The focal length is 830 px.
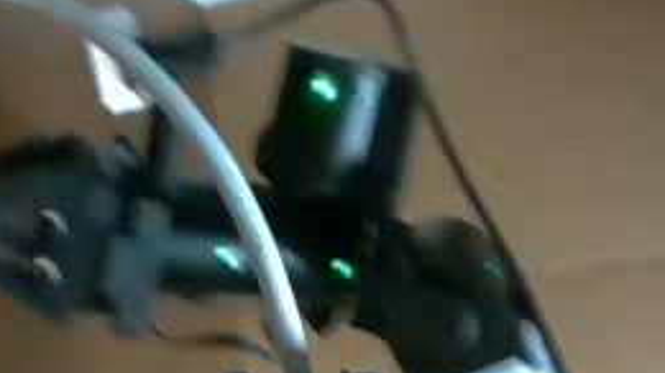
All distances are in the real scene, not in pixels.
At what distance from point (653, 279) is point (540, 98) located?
25.1cm

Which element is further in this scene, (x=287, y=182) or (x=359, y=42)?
(x=359, y=42)

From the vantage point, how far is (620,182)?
1007 millimetres

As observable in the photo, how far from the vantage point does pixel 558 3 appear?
1028 millimetres

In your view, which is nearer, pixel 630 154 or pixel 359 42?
pixel 630 154

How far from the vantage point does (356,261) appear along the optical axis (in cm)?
38.7

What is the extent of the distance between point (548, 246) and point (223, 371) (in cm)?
42.5

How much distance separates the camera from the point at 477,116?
1050 mm

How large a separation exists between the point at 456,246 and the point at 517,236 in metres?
0.674

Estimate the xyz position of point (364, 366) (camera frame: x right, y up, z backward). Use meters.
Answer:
(0.038, -0.212, -1.007)

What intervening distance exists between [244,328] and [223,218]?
739 millimetres

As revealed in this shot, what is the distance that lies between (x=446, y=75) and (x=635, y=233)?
29.7cm

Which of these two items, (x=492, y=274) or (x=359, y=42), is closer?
(x=492, y=274)

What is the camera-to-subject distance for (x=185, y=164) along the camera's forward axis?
371 millimetres

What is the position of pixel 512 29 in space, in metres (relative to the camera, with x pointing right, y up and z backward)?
(0.227, 0.199, -1.042)

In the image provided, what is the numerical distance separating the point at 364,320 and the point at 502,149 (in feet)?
2.286

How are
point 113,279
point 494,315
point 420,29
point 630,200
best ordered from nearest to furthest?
point 113,279 → point 494,315 → point 630,200 → point 420,29

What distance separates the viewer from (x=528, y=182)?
1.033 m

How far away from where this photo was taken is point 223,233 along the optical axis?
37.2 centimetres

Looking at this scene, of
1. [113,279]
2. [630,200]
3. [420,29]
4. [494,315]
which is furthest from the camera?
[420,29]

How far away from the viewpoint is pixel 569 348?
3.336 ft

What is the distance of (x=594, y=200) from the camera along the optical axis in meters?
1.014

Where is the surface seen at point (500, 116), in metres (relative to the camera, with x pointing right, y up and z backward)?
(0.209, 0.089, -1.043)
